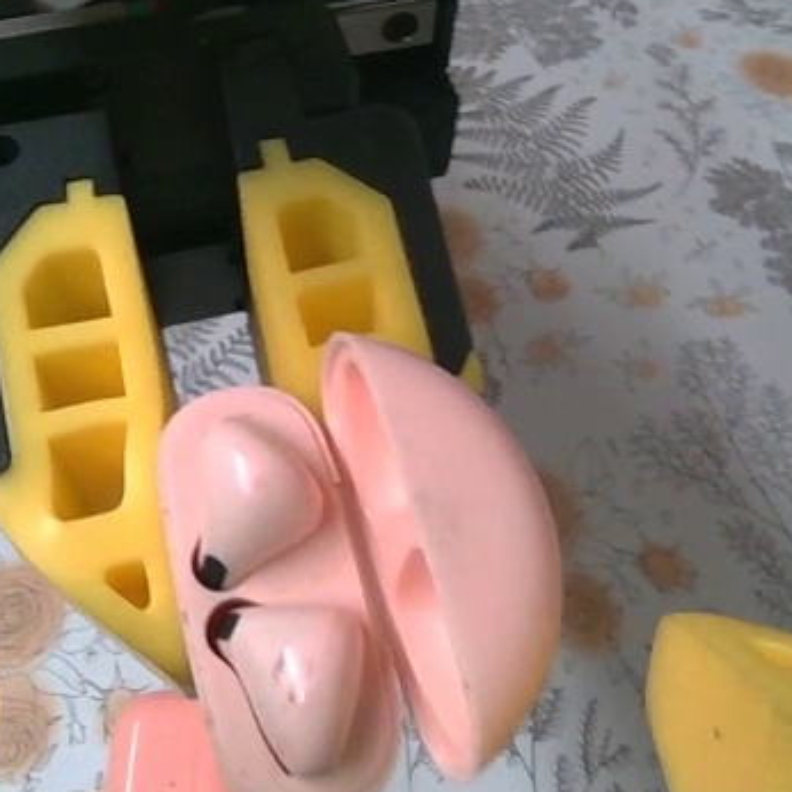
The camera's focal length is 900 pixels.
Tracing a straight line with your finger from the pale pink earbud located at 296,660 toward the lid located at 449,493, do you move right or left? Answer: right
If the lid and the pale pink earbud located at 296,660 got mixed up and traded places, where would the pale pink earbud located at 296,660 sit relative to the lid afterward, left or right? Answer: right
